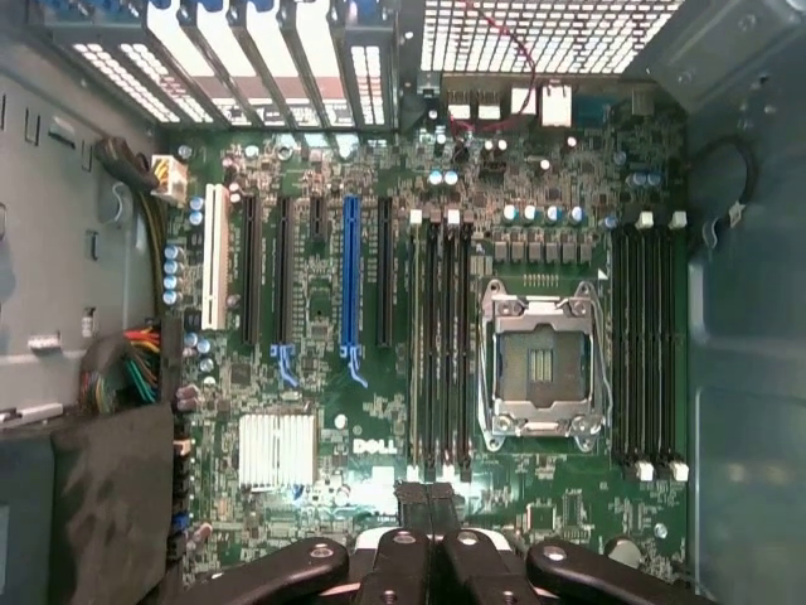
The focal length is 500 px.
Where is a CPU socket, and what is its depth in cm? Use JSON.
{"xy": [535, 372], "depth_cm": 30.1}
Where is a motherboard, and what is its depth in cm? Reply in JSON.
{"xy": [437, 303], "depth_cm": 30.3}
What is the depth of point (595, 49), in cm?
25.0
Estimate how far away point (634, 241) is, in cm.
30.2
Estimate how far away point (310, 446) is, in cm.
29.3
